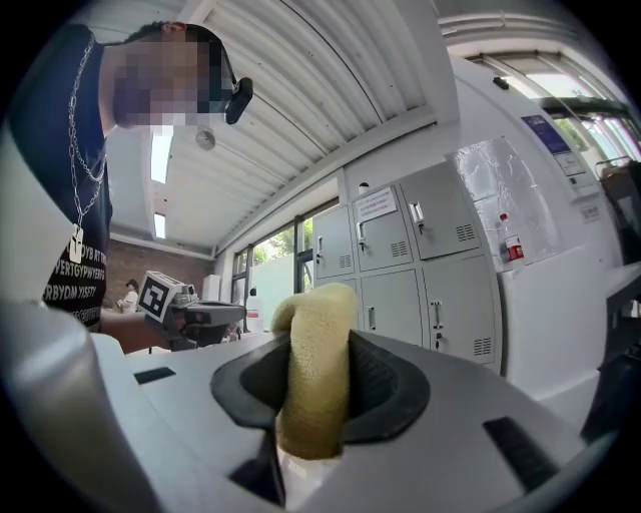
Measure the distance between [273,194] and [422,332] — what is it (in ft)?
8.357

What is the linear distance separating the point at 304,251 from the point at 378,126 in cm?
179.6

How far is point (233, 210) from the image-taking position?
269.8 centimetres

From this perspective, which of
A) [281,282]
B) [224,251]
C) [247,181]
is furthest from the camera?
[224,251]

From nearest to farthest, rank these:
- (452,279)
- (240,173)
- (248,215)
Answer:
(452,279) < (240,173) < (248,215)

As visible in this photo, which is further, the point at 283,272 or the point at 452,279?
the point at 283,272

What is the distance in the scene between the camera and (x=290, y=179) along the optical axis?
81.85 inches

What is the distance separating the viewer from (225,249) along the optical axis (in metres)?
3.953

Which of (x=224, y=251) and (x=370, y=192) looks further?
(x=224, y=251)

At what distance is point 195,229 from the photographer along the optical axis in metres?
3.171

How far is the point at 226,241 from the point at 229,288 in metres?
1.284

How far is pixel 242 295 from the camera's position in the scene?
3.431 m

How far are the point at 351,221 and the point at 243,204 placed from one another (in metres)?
2.444

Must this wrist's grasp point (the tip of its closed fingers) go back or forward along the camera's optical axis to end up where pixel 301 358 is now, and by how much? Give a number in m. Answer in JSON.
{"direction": "back", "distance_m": 0.026}

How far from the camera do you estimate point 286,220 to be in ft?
8.556

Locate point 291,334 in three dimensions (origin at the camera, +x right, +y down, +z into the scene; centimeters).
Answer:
(-1.9, 5.0, 8.7)

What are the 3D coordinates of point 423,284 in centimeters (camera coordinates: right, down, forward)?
(42.2, 12.6, 55.6)

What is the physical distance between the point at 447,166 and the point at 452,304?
0.635 meters

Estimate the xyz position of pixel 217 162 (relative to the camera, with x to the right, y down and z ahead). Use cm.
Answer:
(-137.7, -120.7, 158.3)

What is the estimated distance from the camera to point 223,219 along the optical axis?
296.6cm

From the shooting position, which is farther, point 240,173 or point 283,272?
point 283,272

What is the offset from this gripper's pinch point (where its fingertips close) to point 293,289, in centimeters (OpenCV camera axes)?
(-39.2, 44.6, 198.8)

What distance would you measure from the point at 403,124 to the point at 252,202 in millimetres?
2519

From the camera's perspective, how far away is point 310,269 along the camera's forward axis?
2.132m

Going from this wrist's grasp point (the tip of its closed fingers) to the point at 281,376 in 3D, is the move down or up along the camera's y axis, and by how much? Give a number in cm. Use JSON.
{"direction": "down", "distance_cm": 2.2}

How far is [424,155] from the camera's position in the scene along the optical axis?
1.043 meters

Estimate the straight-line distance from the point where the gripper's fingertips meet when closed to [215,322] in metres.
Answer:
0.221
